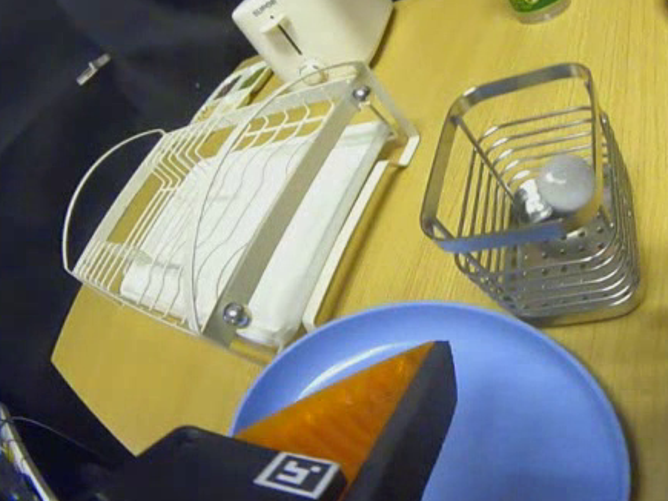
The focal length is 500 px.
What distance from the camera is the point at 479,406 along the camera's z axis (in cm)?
22.9

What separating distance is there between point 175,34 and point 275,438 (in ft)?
3.735

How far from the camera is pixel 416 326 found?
26.6cm

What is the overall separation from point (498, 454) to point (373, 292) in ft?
0.515

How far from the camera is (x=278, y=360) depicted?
29.2cm

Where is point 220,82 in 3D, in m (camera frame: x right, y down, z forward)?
(-0.293, -0.407, 1.101)

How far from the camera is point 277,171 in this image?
0.525 m

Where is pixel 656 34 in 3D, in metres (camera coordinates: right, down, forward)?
(0.240, -0.193, 0.295)

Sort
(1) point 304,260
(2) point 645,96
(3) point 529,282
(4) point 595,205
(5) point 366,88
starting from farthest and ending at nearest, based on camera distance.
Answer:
(1) point 304,260
(5) point 366,88
(2) point 645,96
(3) point 529,282
(4) point 595,205

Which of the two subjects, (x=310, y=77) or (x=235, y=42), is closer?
(x=310, y=77)

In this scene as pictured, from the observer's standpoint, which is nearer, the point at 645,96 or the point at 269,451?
the point at 269,451

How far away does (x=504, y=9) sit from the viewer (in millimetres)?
470

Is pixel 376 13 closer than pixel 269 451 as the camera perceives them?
No

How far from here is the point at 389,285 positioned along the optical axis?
33.9 cm

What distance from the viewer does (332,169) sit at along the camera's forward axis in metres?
0.452

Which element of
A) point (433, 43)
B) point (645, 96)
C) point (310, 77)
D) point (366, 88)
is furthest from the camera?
point (310, 77)

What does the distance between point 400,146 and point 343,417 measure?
34.1 cm

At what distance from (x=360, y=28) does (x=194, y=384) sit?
0.463 m

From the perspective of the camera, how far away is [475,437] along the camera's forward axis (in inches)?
8.89

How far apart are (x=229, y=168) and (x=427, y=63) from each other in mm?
284

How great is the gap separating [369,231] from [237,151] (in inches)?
12.78

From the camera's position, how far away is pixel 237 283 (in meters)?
0.298

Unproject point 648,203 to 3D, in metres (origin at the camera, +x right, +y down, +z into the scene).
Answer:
(0.170, -0.026, 0.234)
